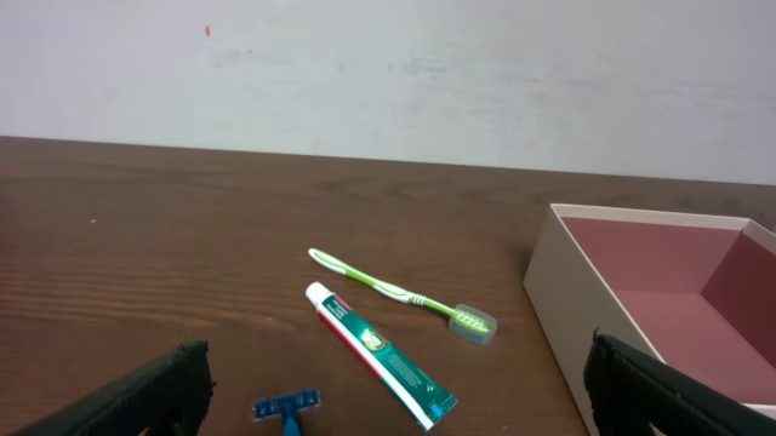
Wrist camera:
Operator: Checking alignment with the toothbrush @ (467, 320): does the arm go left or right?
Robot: right
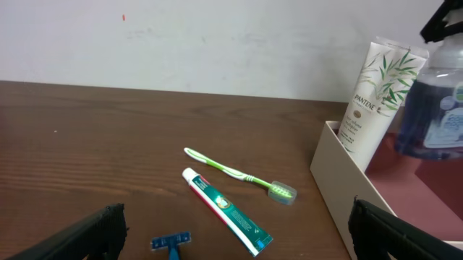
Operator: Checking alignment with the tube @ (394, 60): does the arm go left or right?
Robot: right
